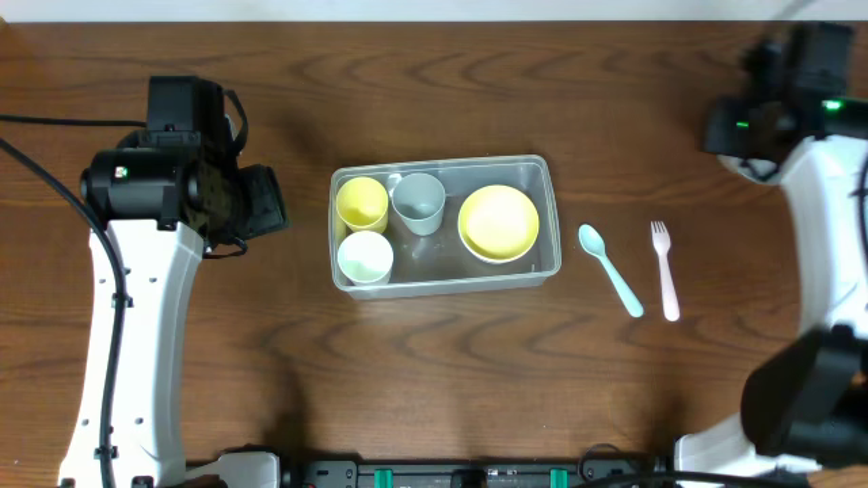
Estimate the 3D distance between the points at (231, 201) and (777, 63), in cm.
55.4
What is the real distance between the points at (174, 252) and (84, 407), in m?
0.113
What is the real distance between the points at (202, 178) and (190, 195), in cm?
1.8
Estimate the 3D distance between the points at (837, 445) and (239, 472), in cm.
50.8
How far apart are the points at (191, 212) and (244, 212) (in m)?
0.146
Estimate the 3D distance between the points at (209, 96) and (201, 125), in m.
0.027
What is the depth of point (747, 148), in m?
0.683
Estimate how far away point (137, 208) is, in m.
0.433
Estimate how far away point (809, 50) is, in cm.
58.4
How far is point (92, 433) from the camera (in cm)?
39.1
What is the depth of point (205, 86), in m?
0.527
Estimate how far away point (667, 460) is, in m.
0.709
